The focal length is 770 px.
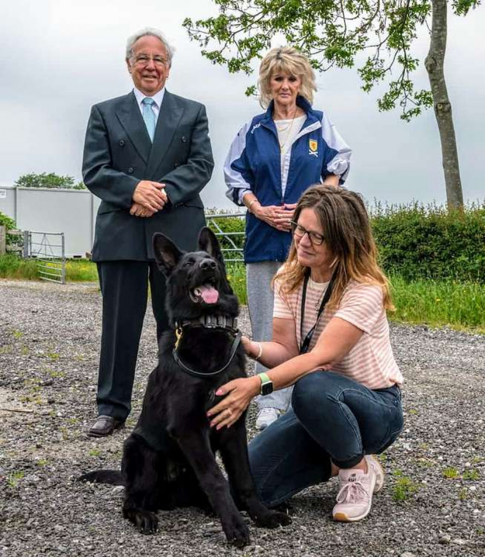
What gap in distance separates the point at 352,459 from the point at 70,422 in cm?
253

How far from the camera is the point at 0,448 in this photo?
15.2ft

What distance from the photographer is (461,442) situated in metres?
4.84

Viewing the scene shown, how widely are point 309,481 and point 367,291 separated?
94 centimetres

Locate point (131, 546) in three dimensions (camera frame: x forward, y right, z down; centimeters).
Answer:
(307, -44, 107)

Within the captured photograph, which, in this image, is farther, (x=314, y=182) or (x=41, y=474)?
(x=314, y=182)

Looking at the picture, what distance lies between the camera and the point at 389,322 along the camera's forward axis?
420 inches

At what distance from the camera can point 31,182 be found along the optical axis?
58281 millimetres

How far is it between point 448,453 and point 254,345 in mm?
1690

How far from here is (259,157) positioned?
502cm

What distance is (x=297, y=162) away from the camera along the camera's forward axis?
196 inches

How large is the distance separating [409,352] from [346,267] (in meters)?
5.27

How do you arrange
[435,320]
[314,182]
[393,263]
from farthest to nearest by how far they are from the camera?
[393,263] > [435,320] > [314,182]

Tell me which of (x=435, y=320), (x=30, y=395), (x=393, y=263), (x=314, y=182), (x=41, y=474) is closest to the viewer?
(x=41, y=474)

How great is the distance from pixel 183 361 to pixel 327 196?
3.26 feet

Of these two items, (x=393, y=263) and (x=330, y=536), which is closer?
(x=330, y=536)

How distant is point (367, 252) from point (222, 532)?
1.40 m

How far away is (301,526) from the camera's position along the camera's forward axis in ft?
10.7

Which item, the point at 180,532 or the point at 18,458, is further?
the point at 18,458

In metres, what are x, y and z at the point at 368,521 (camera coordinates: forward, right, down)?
(3.34, 0.55, 1.06)

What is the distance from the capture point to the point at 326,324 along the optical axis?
3.50m

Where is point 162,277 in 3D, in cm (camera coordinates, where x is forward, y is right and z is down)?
(484, -50, 0)

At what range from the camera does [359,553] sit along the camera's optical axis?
300cm
